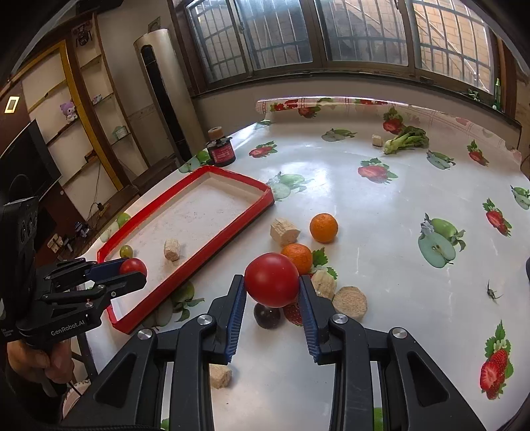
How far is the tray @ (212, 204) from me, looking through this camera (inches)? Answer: 13.8 in
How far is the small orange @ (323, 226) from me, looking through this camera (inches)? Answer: 9.1 in
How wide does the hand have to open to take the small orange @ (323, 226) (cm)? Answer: 3.4 cm
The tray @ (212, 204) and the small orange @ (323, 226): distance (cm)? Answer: 20.6 cm
